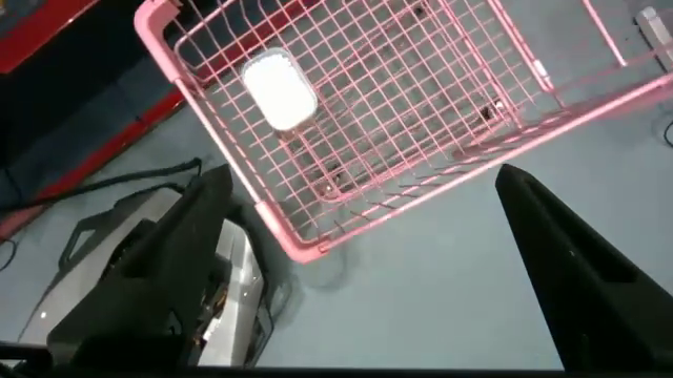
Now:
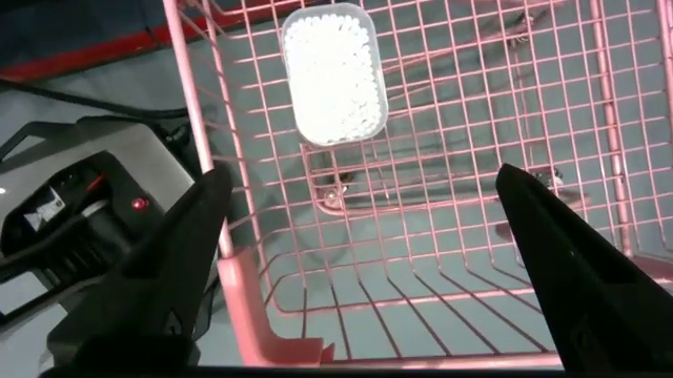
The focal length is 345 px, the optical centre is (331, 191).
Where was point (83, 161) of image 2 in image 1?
[130, 232]
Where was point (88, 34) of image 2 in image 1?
[96, 137]
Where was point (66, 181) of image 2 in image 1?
[122, 255]
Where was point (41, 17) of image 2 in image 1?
[57, 139]
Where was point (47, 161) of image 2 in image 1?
[104, 244]
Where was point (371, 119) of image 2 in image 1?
[310, 105]
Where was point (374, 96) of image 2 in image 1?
[306, 92]
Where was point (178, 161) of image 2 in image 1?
hidden
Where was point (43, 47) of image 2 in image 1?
[66, 162]
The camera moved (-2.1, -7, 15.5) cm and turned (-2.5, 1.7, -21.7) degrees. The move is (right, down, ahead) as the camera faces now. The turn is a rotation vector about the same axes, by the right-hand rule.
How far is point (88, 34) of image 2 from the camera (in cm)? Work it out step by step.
In image 1: (96, 137)
Lens distortion: small
Corrected for the turn = (96, 137) rotated by (2.5, -1.7, 21.7) degrees = (119, 32)
Disparity in x = 119 - 88 = 31 px
Pixels from centre = 119 - 331 = -212 px
Depth = (focal length * move right - pixels from centre * move ahead) / disparity = (345 * (-2.1) - (-212) * 15.5) / 31 = (-724.5 - (-3286)) / 31 = 2561.5 / 31 = 82.6 cm
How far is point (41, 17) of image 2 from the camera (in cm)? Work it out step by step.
In image 1: (57, 139)
Lens distortion: small
Corrected for the turn = (57, 139) rotated by (2.5, -1.7, 21.7) degrees = (79, 19)
Disparity in x = 79 - 41 = 38 px
Pixels from centre = 79 - 331 = -252 px
Depth = (focal length * move right - pixels from centre * move ahead) / disparity = (345 * (-2.1) - (-252) * 15.5) / 38 = (-724.5 - (-3906)) / 38 = 3181.5 / 38 = 83.7 cm
